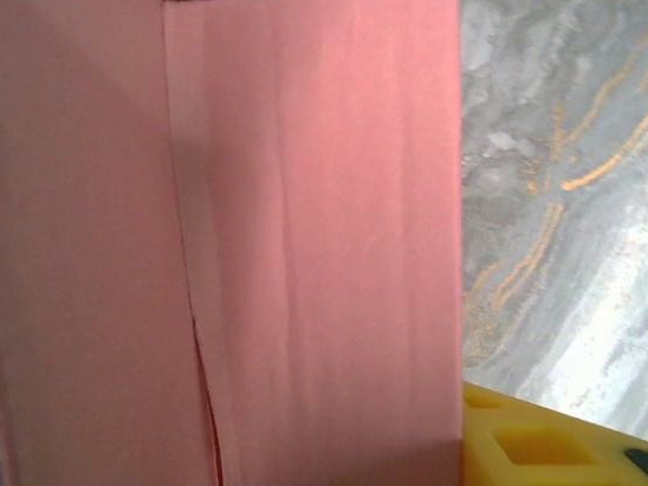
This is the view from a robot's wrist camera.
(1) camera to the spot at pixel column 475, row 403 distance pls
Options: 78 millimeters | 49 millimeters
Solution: 78 millimeters
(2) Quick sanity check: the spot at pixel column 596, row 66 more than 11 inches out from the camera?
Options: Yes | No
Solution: No
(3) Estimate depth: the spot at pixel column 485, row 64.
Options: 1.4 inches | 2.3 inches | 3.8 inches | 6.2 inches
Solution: 6.2 inches
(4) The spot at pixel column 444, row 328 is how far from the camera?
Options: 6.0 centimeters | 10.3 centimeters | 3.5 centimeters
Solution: 6.0 centimeters
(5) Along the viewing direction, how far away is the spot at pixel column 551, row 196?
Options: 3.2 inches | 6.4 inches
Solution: 6.4 inches
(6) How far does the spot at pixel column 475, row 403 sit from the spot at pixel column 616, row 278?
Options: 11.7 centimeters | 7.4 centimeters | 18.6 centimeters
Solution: 11.7 centimeters
